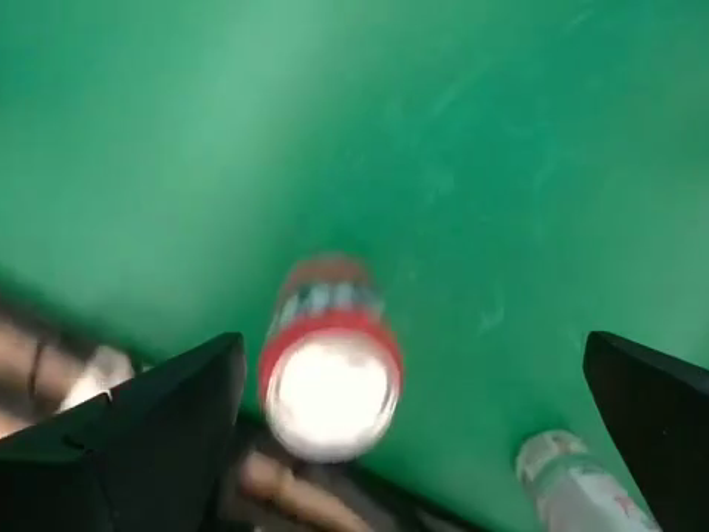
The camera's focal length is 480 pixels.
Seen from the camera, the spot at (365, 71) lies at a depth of 284 mm.
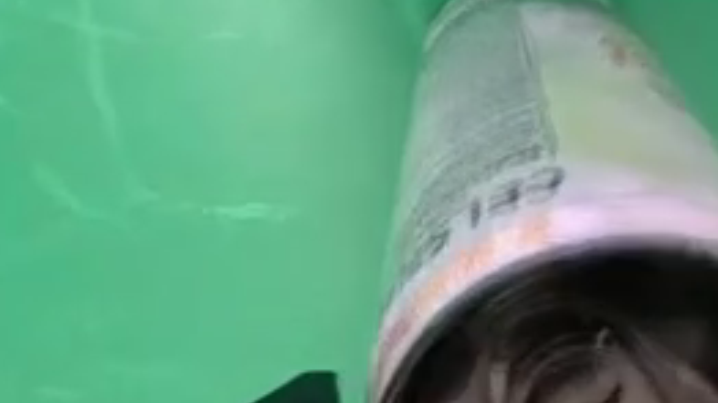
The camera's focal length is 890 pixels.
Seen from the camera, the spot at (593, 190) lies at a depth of 85 mm.
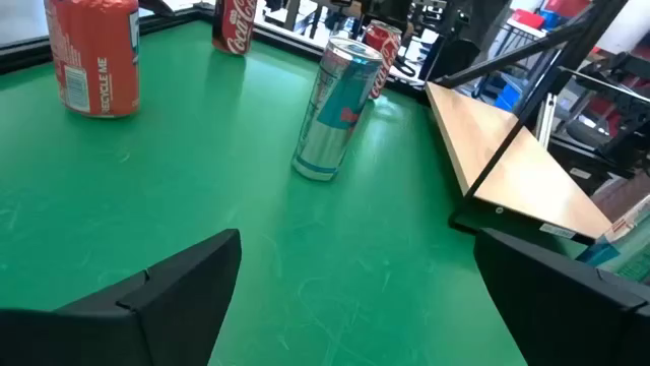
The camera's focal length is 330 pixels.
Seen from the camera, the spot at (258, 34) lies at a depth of 716 mm.
